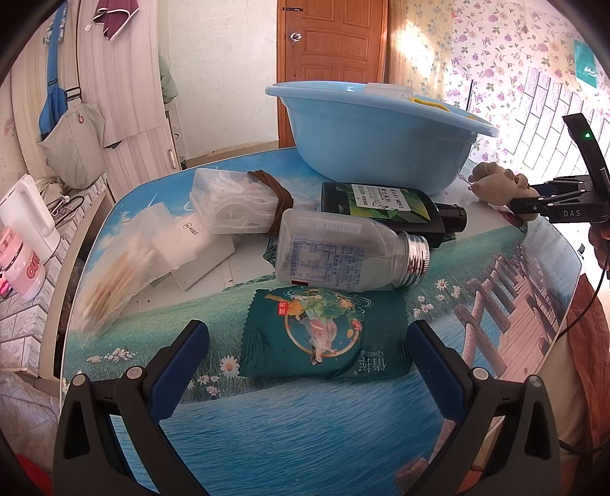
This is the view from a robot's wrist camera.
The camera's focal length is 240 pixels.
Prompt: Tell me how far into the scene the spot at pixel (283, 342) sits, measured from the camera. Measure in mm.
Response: 104mm.

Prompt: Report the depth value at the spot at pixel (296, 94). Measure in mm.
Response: 142mm.

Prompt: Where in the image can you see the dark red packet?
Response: I can't see the dark red packet here.

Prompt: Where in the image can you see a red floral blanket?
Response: No red floral blanket in view, so I can't say.

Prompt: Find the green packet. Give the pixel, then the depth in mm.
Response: (324, 336), 105mm

